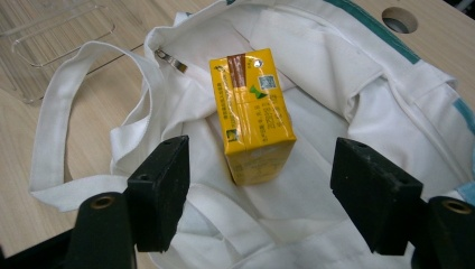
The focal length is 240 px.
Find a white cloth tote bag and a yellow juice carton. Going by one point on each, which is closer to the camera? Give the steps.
White cloth tote bag: pixel (369, 95), depth ≈ 21.1 cm
Yellow juice carton: pixel (259, 138), depth ≈ 13.3 cm
Comparison: 13.3 < 21.1
Closer: yellow juice carton
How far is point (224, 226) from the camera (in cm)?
17.9
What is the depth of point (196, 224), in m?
0.193
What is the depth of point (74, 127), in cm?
24.4
